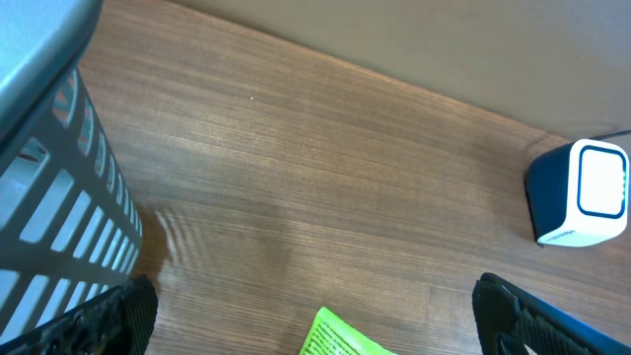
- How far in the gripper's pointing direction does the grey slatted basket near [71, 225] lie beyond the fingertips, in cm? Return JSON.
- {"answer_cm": 4.8}
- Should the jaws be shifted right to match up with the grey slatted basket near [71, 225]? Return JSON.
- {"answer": false}
